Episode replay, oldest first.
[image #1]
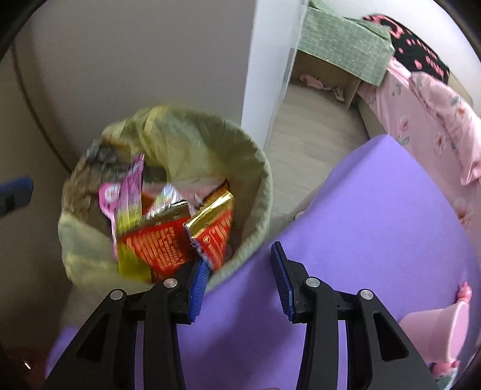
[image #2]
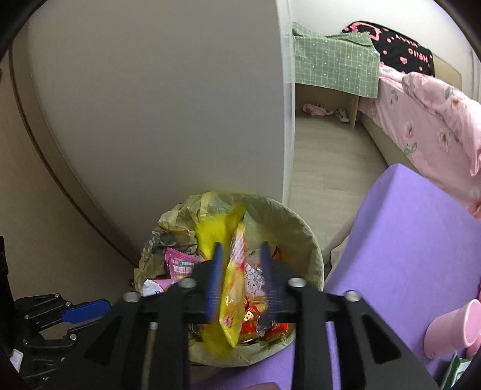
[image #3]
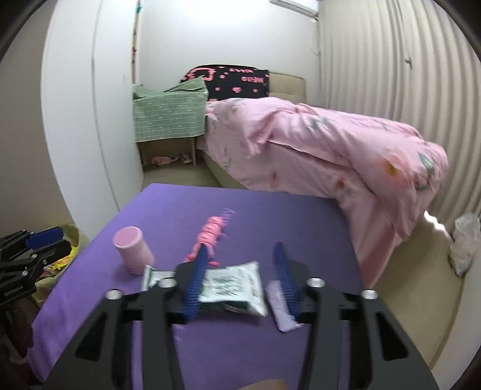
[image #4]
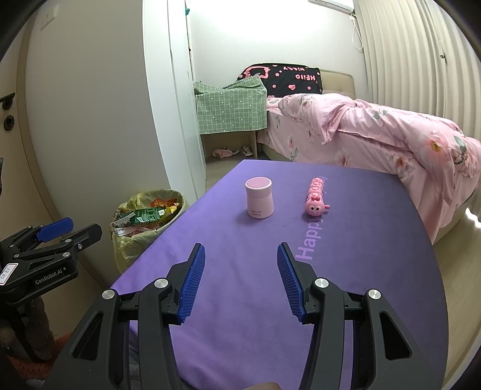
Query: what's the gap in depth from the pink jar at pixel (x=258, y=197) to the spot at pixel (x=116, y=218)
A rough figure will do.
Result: Around 76mm deeper.
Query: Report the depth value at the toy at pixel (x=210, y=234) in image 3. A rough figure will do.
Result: 317mm, roughly.
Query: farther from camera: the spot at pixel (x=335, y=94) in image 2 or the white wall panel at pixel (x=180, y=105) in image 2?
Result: I'd go with the spot at pixel (x=335, y=94) in image 2.
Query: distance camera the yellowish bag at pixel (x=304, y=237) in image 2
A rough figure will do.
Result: The yellowish bag at pixel (x=304, y=237) in image 2 sits about 209mm away.
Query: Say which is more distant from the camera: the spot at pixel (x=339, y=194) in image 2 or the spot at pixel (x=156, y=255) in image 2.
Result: Looks like the spot at pixel (x=339, y=194) in image 2.
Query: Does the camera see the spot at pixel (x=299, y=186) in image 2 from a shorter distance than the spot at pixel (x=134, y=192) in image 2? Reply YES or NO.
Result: NO.
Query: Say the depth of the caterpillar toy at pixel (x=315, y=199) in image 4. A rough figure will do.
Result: The caterpillar toy at pixel (x=315, y=199) in image 4 sits about 327mm away.
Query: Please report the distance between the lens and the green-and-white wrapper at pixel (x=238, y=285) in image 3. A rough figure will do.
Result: 224mm, roughly.
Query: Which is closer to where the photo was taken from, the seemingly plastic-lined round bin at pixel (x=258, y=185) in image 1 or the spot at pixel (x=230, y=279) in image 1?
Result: The spot at pixel (x=230, y=279) in image 1 sits closer.
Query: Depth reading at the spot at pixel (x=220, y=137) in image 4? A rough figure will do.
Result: Somewhere near 2139mm.
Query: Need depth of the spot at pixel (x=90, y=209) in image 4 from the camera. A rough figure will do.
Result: I'd say 501mm.
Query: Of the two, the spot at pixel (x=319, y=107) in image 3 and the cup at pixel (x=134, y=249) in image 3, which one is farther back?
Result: The spot at pixel (x=319, y=107) in image 3.
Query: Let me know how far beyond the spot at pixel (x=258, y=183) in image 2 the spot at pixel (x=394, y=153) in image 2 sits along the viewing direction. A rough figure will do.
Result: Something like 602mm.
